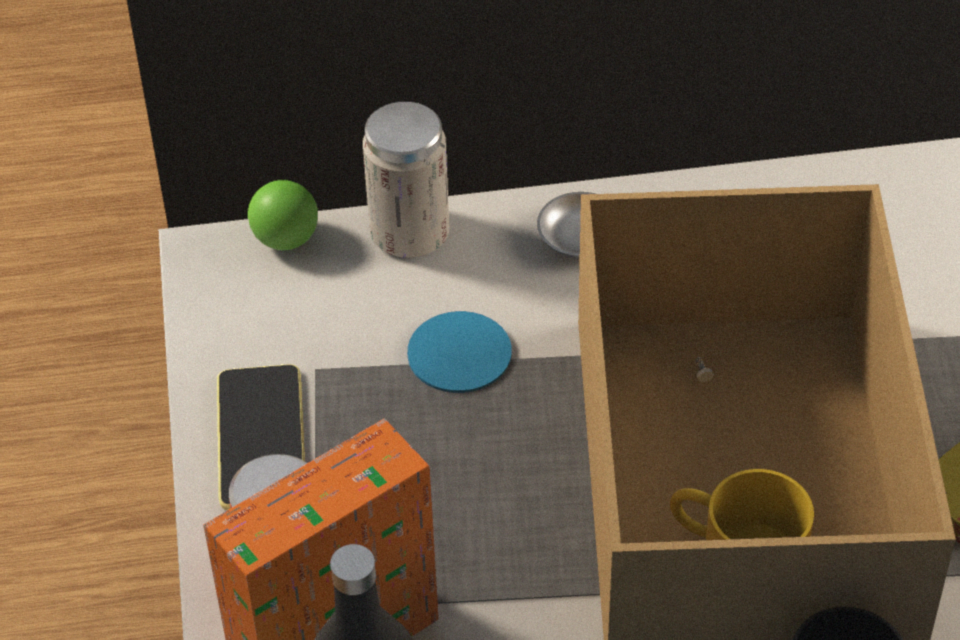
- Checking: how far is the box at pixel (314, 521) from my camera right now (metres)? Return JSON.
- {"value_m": 1.61}
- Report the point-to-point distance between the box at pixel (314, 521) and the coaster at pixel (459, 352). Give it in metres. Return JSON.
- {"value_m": 0.41}
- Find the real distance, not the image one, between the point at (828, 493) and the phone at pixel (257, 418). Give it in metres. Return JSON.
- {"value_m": 0.51}
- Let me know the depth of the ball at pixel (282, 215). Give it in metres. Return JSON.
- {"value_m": 2.03}
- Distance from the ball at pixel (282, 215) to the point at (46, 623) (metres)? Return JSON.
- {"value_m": 0.79}
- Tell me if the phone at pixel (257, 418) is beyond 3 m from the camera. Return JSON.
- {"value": false}
